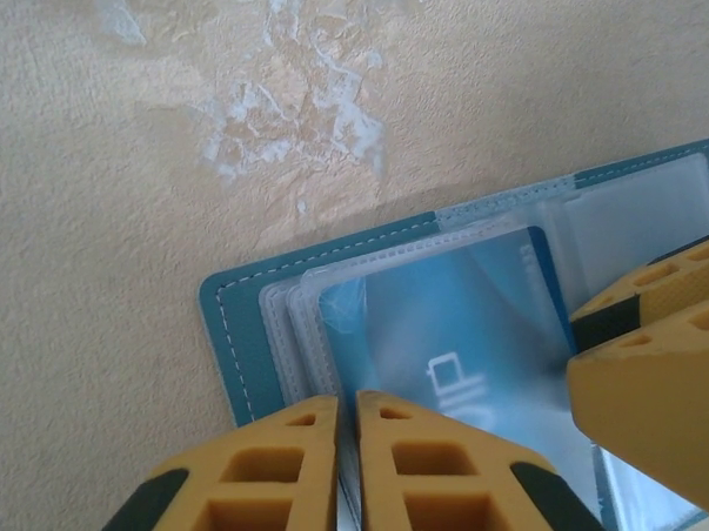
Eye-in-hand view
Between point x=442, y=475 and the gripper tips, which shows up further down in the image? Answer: point x=442, y=475
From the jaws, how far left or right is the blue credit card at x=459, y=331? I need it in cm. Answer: 2.6cm right
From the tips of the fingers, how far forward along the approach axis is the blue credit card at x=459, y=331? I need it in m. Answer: 0.016m
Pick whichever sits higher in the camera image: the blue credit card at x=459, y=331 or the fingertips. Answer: the blue credit card at x=459, y=331
